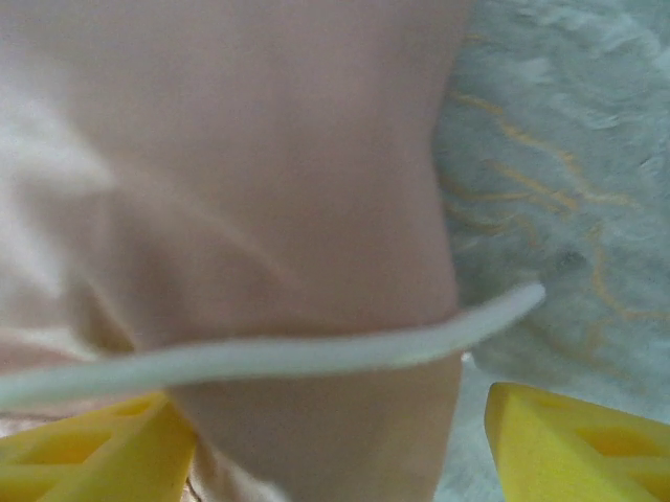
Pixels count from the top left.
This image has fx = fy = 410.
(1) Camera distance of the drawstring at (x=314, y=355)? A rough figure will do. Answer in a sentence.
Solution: It's about 9 cm away.
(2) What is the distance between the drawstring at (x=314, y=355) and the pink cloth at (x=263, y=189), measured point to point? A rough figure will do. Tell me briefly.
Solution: About 4 cm, straight-line.
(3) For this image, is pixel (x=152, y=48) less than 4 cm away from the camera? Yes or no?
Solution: No.
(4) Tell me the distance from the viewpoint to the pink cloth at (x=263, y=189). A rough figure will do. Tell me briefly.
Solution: 9 cm or so.
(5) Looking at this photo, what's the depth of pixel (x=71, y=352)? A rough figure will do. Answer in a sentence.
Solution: It's 11 cm away.
